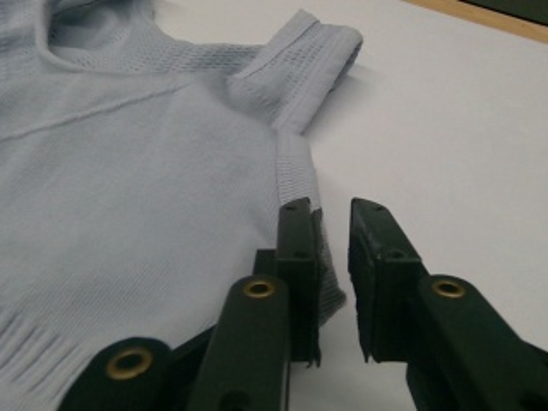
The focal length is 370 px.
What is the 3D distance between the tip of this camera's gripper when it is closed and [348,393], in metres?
0.059

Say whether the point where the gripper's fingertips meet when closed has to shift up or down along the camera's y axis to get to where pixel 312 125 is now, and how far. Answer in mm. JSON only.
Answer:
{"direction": "up", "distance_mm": 52}

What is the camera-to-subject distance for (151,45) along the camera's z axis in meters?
0.260

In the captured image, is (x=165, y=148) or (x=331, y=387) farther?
(x=165, y=148)

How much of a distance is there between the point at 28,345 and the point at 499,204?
0.204 meters

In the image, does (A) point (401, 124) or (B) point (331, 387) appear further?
(A) point (401, 124)

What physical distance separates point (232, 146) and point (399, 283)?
0.148m

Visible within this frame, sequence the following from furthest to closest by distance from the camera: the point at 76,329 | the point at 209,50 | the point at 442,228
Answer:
1. the point at 209,50
2. the point at 442,228
3. the point at 76,329

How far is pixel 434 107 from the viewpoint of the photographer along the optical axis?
232 millimetres

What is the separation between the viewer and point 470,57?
0.275m

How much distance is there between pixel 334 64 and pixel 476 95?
0.334 ft

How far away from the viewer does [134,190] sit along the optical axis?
0.183m

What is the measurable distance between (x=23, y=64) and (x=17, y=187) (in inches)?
4.06

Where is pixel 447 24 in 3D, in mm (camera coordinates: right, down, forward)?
(149, -154, 306)

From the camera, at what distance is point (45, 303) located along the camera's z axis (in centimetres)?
13.0

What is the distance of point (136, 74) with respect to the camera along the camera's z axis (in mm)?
239

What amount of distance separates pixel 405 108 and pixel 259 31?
12.4 cm

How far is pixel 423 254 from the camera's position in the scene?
16.1cm

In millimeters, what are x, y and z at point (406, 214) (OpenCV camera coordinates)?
(64, 5, 175)

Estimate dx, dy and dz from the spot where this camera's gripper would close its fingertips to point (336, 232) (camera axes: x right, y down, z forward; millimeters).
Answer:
(12, 6, 55)

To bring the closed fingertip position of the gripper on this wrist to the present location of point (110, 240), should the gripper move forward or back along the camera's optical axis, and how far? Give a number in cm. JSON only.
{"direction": "forward", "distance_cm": 5.2}

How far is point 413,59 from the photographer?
0.267 metres

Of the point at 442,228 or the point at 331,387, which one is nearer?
the point at 331,387

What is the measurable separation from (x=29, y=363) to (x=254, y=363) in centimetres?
9.0

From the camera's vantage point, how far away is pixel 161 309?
13.5cm

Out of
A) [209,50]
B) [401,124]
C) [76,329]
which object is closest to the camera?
[76,329]

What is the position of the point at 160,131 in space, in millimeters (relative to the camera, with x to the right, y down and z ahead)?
(-62, -41, 210)
